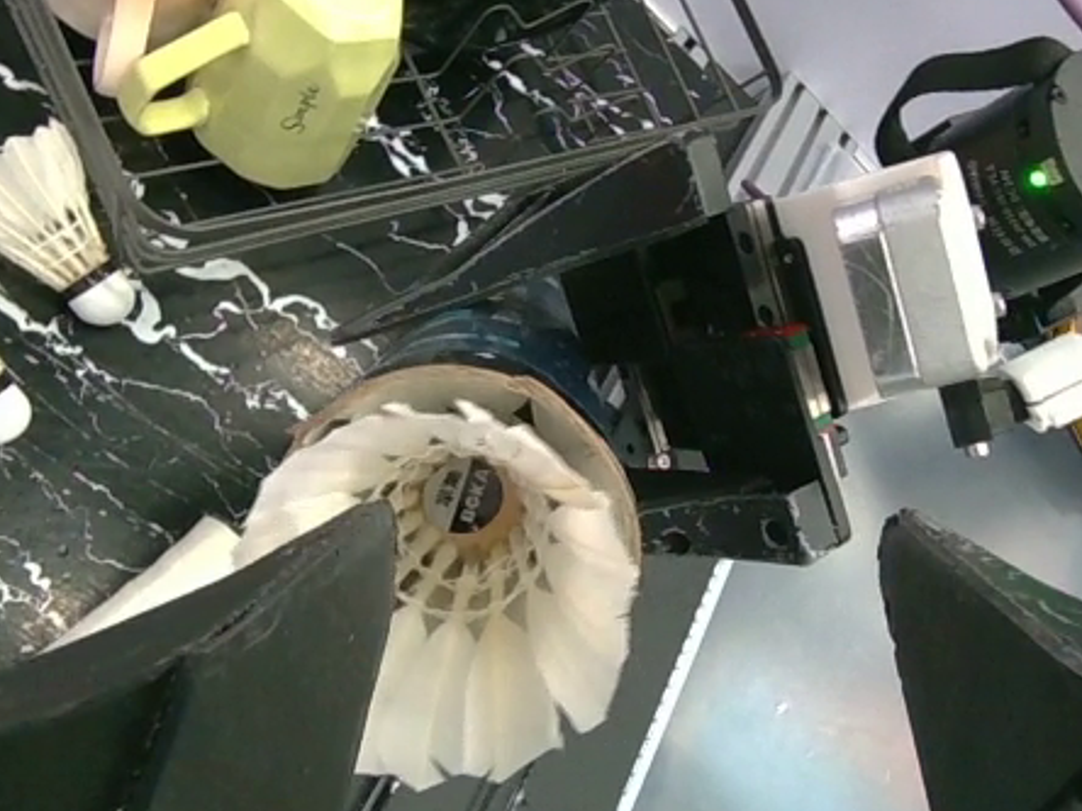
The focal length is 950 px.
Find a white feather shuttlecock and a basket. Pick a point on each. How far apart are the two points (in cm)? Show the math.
White feather shuttlecock: pixel (515, 573), depth ≈ 18.0 cm
Basket: pixel (527, 120), depth ≈ 62.3 cm
Gap in the image plane ≈ 22.2 cm
Depth gap = 62.3 - 18.0 = 44.3 cm
Distance = √(gap in the image plane² + depth gap²) = √(22.2² + 44.3²) = 49.6 cm
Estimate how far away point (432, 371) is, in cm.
16.2
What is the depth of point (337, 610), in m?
0.120
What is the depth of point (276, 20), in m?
0.396
